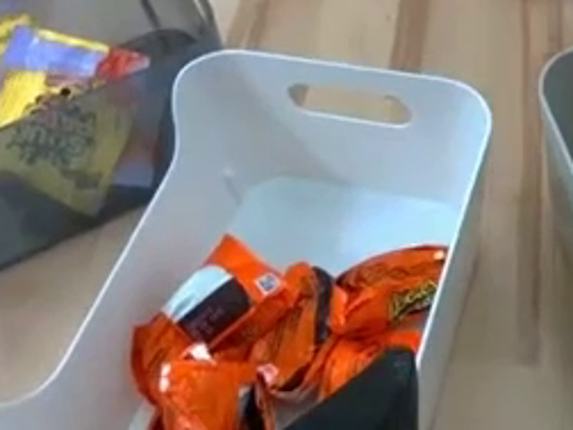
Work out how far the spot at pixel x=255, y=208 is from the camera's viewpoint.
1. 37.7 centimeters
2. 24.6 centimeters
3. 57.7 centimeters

1. 37.7 centimeters

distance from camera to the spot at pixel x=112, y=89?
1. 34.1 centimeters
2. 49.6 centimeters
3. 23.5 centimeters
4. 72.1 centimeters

1. 34.1 centimeters

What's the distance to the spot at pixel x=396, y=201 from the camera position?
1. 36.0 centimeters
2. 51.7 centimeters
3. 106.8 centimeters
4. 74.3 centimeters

1. 36.0 centimeters

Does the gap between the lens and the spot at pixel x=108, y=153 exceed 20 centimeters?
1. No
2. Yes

2. Yes

